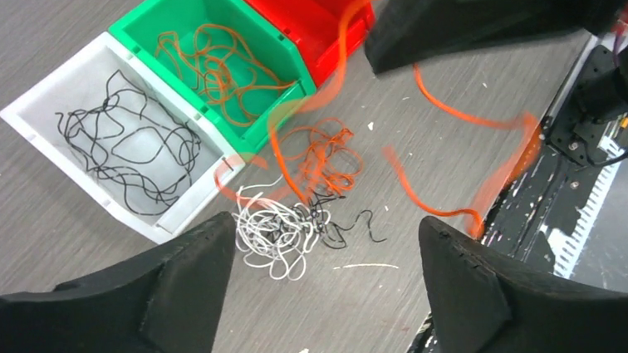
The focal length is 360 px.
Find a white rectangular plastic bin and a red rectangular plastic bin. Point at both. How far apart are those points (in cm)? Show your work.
White rectangular plastic bin: pixel (71, 90), depth ~ 34.5 cm
Red rectangular plastic bin: pixel (301, 1), depth ~ 47.7 cm
Offset in the image plane ~ 26.0 cm
Depth offset = 47.7 - 34.5 = 13.2 cm
Total distance = sqrt(offset in the image plane**2 + depth offset**2) = sqrt(26.0**2 + 13.2**2) = 29.2 cm
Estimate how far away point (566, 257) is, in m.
0.474
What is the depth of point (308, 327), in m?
0.401
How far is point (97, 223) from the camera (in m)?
0.382
